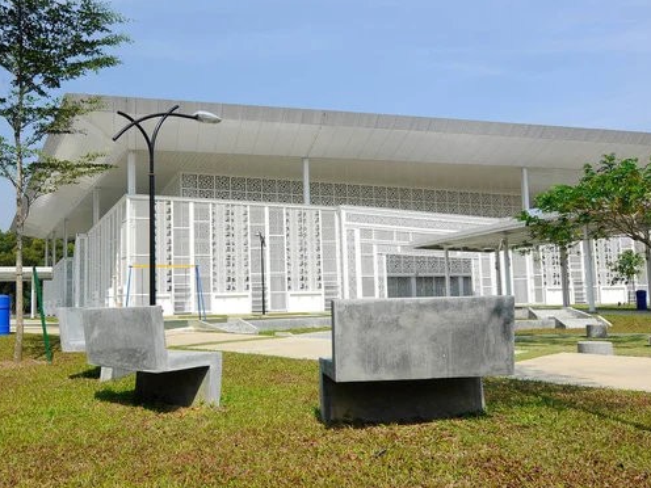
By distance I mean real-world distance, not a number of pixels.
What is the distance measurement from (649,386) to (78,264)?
3947 centimetres

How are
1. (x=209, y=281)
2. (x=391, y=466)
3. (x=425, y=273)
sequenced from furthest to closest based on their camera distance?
(x=425, y=273)
(x=209, y=281)
(x=391, y=466)

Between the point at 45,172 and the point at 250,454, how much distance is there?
938cm

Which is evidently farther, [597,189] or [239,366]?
[597,189]

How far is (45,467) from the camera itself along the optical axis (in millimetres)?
3635

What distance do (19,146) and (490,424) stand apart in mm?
9872

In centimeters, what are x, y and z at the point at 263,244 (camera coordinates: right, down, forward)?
(-293, 3, 2848)

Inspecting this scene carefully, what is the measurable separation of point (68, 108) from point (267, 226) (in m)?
18.7

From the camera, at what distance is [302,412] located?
16.2ft

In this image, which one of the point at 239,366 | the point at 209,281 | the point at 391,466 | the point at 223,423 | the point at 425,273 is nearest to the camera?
the point at 391,466

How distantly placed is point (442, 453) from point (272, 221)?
26.6 meters

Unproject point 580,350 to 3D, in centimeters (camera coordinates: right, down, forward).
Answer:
(400, 168, 966)

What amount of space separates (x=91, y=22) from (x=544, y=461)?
10585mm

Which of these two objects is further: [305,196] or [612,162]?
[305,196]

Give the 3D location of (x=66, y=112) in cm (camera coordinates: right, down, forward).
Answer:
(-482, -245, 1118)

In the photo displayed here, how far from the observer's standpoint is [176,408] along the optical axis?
17.6 feet

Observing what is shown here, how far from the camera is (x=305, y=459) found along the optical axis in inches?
142

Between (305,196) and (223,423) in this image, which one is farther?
(305,196)

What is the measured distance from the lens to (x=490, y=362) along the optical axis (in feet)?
13.4

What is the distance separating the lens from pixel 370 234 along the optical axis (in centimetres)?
3160

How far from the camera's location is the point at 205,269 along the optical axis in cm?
2806

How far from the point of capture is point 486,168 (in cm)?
3557

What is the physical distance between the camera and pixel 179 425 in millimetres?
4625
